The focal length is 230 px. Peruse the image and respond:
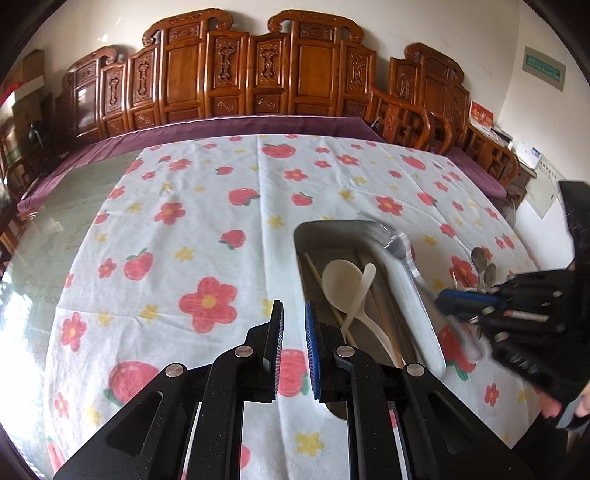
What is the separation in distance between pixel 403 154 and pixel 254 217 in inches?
20.22

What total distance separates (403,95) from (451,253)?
122.5 cm

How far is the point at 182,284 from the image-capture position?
0.250m

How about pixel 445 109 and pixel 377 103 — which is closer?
pixel 377 103

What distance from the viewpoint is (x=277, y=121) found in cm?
94.1

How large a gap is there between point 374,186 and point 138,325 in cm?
46.2

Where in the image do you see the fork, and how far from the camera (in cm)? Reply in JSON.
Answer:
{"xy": [399, 244], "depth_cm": 24.9}

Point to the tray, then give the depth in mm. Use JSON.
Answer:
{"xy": [416, 305], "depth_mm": 206}

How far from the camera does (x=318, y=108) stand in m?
1.045

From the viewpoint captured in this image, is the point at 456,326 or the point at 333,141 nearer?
the point at 456,326

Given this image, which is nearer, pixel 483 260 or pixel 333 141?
pixel 483 260

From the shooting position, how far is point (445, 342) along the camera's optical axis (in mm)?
225

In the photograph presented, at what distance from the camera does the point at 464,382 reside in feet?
0.612

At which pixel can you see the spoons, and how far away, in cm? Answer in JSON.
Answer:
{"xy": [482, 260], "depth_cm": 30.9}

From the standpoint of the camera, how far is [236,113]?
39.90 inches

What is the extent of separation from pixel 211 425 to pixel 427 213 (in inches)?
18.34

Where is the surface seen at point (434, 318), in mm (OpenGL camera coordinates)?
(182, -88, -246)

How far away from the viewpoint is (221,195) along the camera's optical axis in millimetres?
363

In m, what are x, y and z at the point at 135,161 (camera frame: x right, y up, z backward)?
(-0.412, 0.230, -0.445)

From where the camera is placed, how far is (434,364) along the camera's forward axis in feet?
0.551
